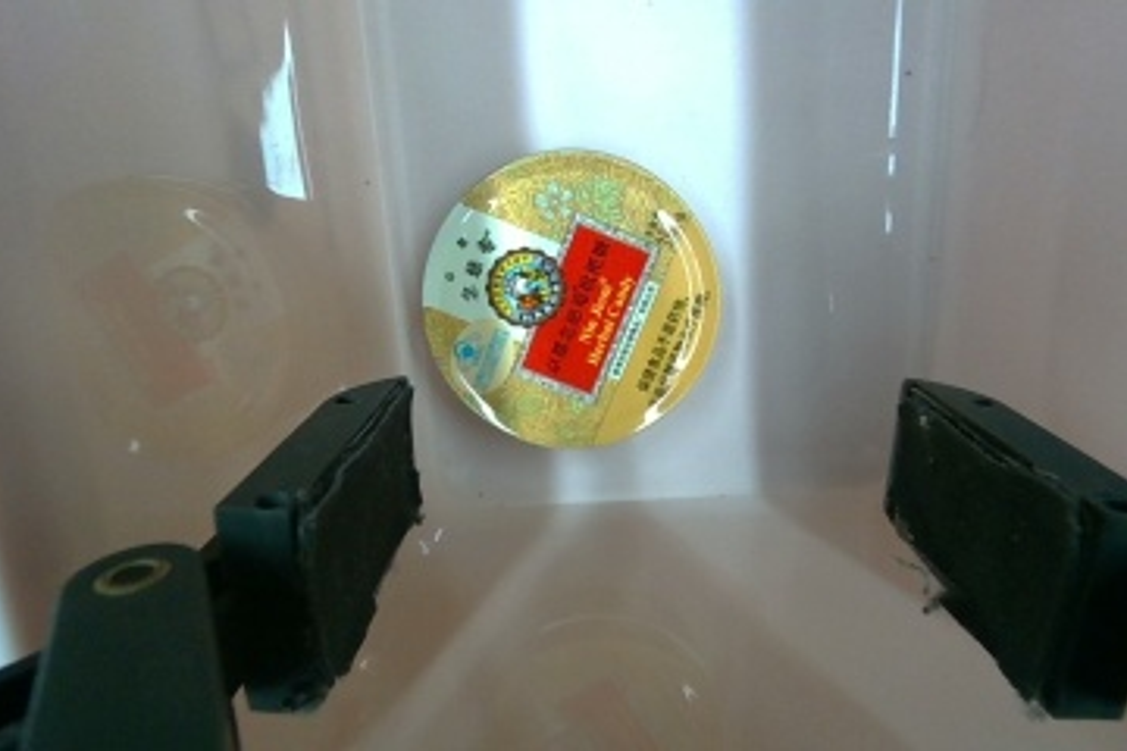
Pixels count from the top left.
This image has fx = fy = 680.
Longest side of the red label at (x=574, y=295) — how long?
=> 3.5 centimetres
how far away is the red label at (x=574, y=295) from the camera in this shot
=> 15.4 centimetres
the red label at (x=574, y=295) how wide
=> 1.4 centimetres
